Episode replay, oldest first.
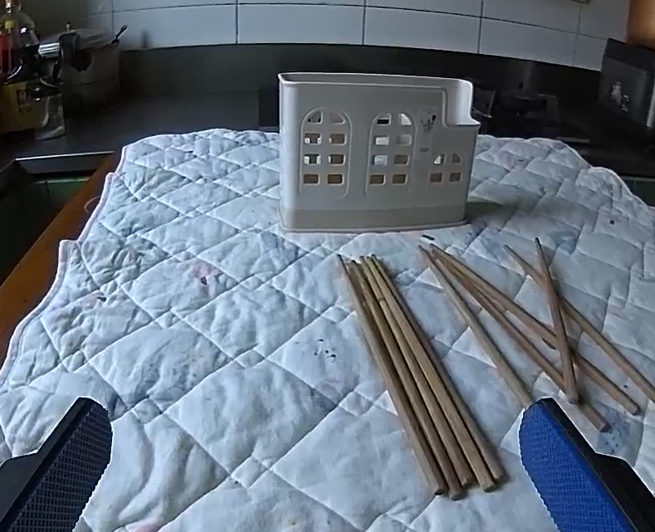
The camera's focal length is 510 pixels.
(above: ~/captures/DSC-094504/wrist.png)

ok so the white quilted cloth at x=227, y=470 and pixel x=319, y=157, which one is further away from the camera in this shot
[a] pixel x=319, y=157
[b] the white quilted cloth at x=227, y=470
[a]
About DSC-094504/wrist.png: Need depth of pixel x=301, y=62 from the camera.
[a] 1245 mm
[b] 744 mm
[a]
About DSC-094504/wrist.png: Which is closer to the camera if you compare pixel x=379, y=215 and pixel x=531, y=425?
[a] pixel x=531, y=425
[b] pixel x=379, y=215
[a]
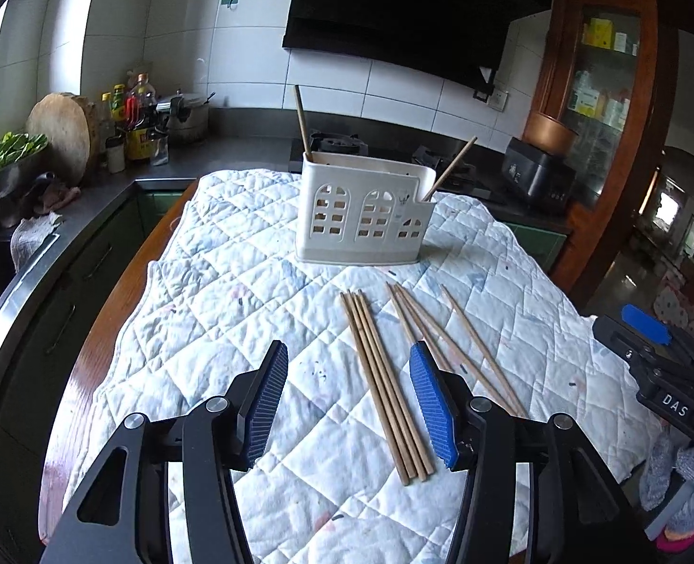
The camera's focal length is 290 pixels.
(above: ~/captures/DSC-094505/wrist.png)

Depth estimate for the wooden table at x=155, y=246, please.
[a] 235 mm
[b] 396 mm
[b]
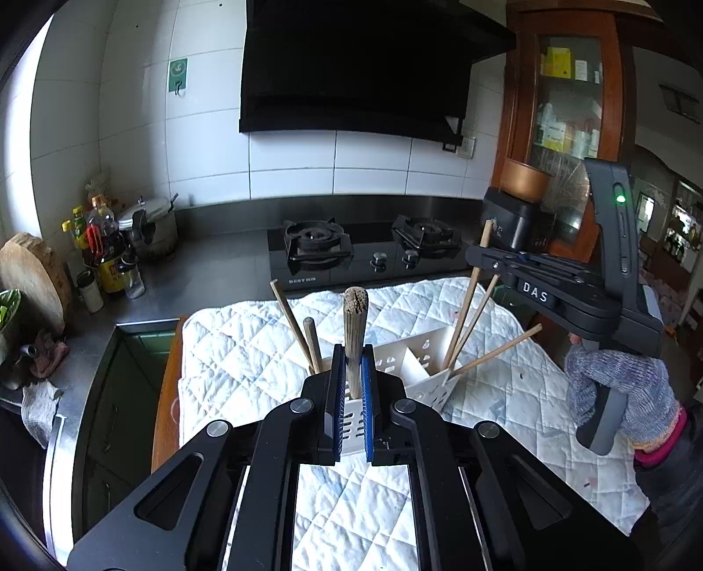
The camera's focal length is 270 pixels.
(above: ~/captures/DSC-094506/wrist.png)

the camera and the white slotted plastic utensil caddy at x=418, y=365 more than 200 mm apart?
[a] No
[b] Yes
[b]
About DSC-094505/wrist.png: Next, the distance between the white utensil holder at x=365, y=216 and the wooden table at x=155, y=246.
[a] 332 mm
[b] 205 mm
[a]
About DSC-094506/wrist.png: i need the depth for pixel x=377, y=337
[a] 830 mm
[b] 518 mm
[b]
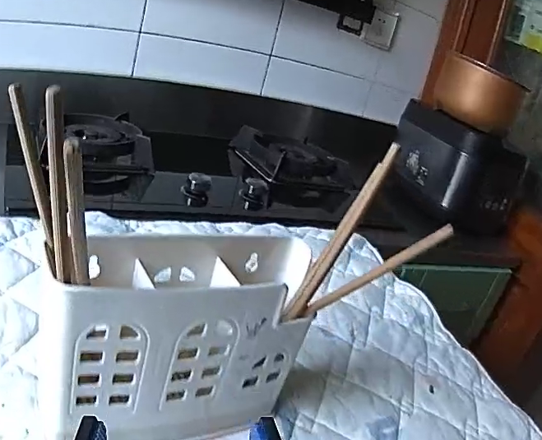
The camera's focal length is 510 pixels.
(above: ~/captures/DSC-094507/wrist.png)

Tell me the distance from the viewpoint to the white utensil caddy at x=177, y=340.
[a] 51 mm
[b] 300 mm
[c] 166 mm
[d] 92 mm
[b]
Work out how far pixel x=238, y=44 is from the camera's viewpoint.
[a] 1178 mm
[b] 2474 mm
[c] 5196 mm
[a]
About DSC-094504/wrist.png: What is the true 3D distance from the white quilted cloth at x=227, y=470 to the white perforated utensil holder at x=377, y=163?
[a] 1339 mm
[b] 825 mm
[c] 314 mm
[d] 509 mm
[c]
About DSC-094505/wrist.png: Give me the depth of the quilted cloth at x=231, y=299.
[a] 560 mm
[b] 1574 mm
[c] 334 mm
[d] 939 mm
[c]
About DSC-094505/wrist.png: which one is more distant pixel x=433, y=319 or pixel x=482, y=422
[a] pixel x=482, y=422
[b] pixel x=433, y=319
[b]
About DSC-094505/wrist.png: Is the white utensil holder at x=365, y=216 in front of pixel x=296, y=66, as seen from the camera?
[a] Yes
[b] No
[a]
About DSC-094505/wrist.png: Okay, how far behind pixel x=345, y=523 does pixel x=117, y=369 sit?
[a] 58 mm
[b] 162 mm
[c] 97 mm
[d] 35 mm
[a]
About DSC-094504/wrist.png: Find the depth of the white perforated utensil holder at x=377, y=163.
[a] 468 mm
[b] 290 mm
[a]
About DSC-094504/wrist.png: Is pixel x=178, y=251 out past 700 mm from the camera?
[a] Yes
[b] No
[b]
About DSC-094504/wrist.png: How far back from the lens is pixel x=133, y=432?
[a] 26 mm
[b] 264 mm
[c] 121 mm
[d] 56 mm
[b]
